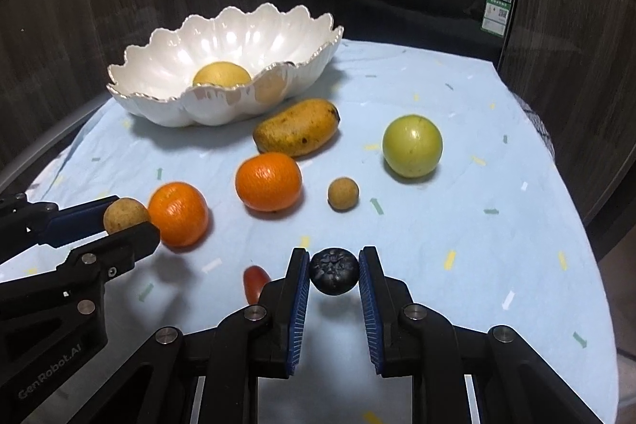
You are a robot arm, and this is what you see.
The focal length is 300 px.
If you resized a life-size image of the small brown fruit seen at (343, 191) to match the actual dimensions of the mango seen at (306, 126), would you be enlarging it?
yes
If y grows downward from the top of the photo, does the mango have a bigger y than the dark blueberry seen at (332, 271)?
no
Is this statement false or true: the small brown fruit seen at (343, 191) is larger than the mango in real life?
false
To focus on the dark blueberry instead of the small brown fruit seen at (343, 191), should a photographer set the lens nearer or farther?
nearer
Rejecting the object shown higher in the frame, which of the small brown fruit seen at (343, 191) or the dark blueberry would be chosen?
the dark blueberry
